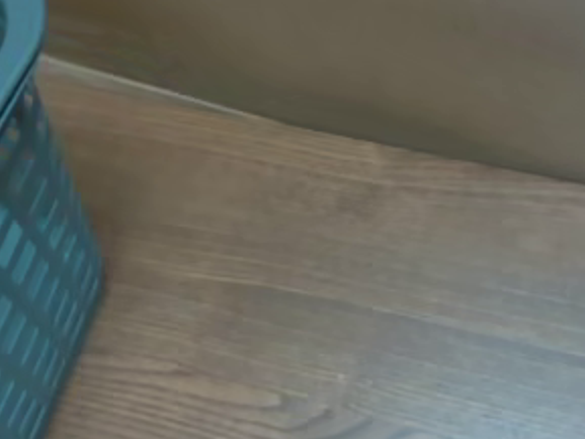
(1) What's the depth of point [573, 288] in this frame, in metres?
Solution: Looks like 0.543 m.
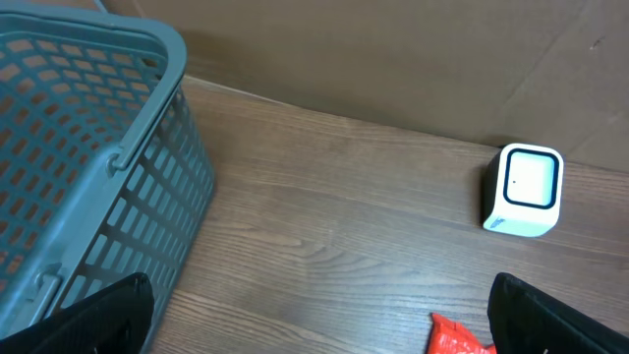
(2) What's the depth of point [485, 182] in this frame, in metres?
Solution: Looks like 0.548 m.
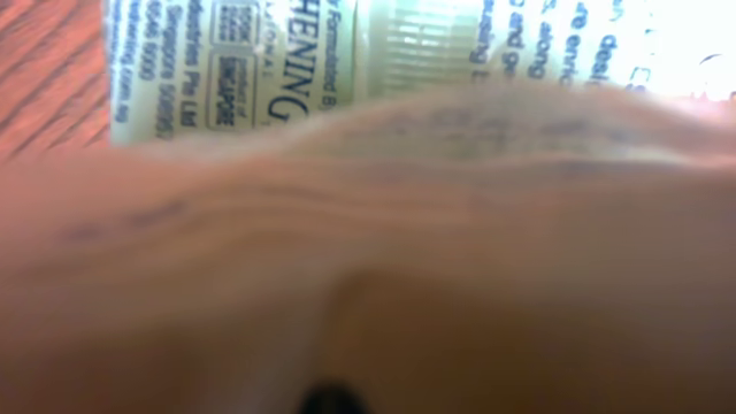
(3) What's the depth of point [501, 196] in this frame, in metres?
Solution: Looks like 0.114 m.
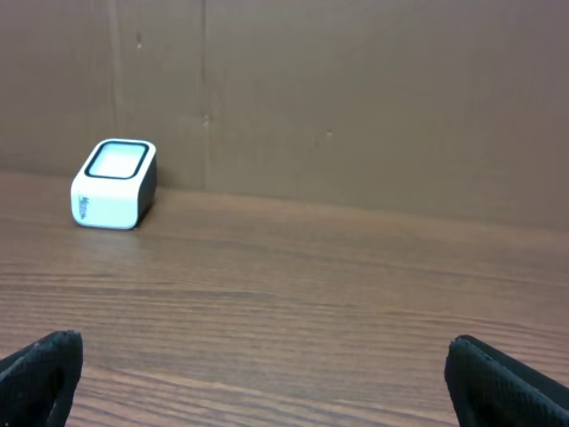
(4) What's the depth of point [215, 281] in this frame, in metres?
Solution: Looks like 0.421 m.
